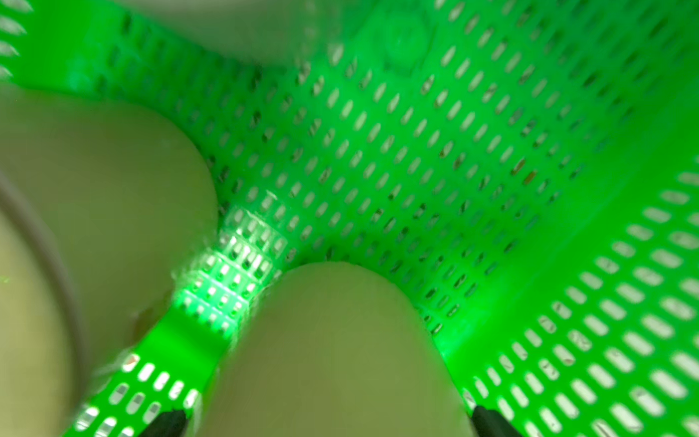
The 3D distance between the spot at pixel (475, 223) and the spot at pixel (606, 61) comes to 7.1 centimeters.
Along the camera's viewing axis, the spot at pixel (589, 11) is 13.0 centimeters out.
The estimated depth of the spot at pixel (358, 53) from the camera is 12.8 centimeters.
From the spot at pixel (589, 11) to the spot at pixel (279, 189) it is 12.8 centimeters.
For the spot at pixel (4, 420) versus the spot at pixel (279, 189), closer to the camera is the spot at pixel (4, 420).
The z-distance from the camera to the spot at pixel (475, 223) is 14.7 centimeters.
